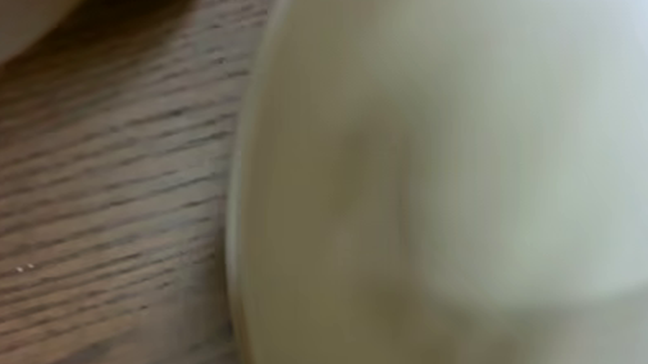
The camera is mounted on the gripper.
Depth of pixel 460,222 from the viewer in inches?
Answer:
5.2 in
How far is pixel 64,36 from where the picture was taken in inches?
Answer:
5.2 in
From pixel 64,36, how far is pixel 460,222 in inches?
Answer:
4.2 in
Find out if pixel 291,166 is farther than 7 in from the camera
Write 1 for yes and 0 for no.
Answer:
0
